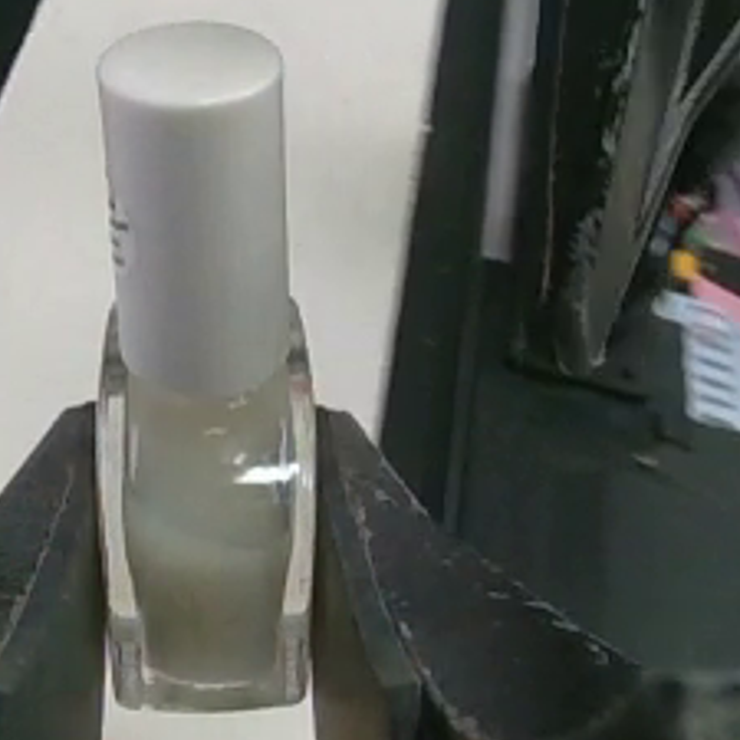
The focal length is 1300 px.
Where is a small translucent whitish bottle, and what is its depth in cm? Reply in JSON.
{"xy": [208, 402], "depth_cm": 11.8}
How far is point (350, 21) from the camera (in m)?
0.695
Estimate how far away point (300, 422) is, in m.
0.121
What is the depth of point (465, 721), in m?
0.065
